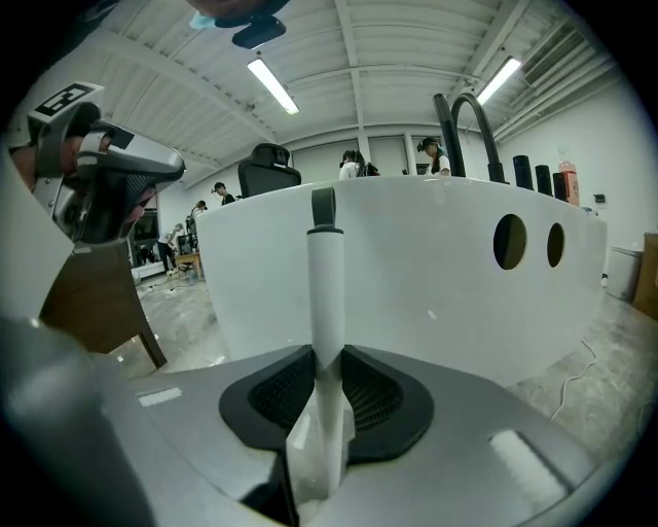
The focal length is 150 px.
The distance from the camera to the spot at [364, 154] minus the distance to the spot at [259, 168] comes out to 192 cm.
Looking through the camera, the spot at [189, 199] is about 373 cm away.
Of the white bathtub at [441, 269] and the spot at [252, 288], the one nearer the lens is the white bathtub at [441, 269].
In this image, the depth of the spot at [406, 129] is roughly 245 cm.
